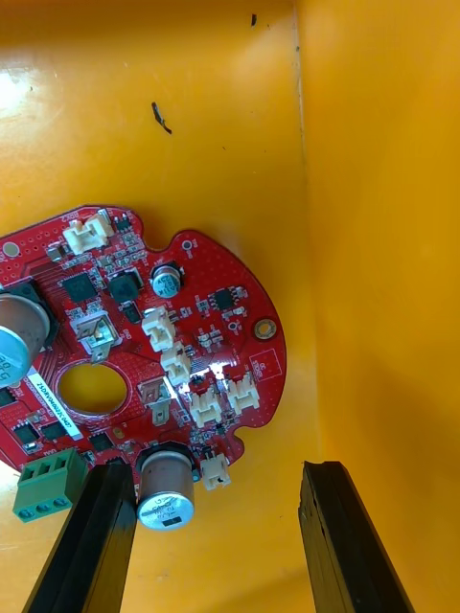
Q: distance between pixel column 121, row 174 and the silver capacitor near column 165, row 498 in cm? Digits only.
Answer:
8.5
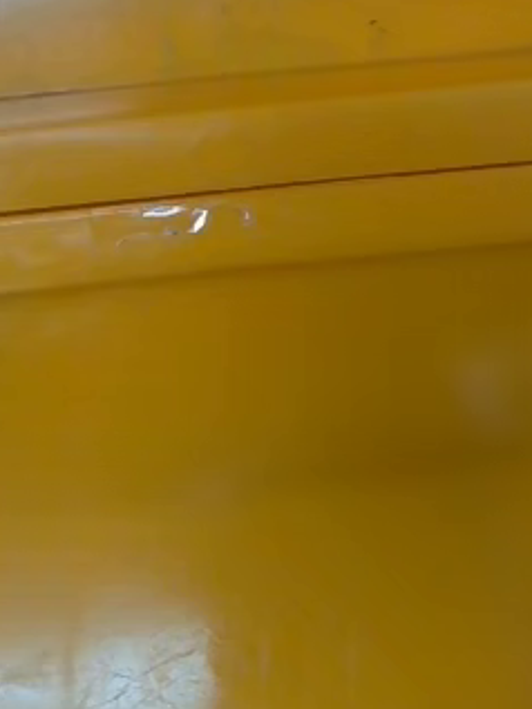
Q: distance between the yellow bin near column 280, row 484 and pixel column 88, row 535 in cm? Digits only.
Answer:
6.0
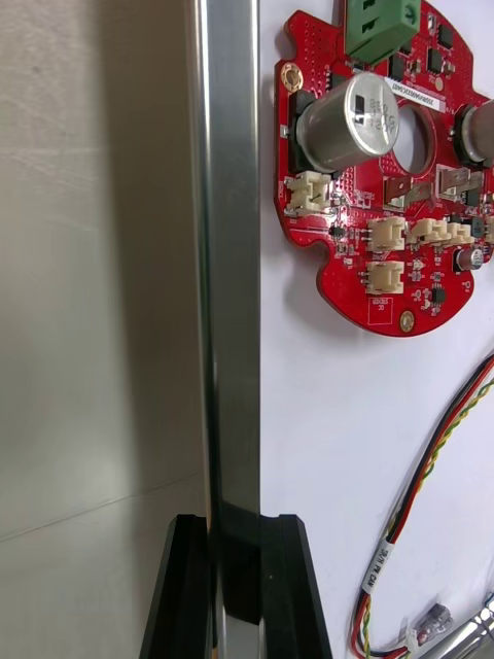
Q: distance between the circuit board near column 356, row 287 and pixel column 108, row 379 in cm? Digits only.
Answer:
7.9
